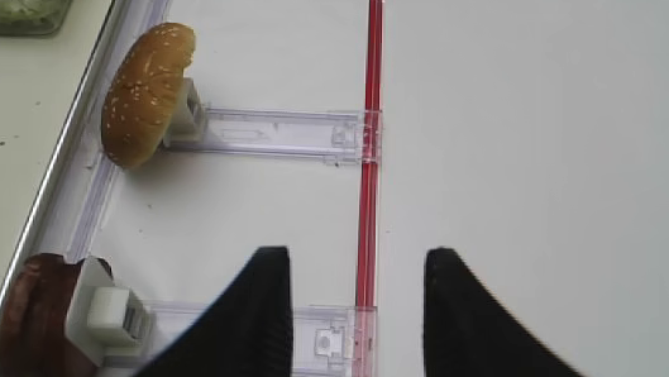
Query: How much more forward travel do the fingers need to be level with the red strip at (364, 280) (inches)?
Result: Something like 7.6 in.
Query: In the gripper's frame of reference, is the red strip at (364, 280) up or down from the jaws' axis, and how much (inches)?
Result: Move 5.3 in down.
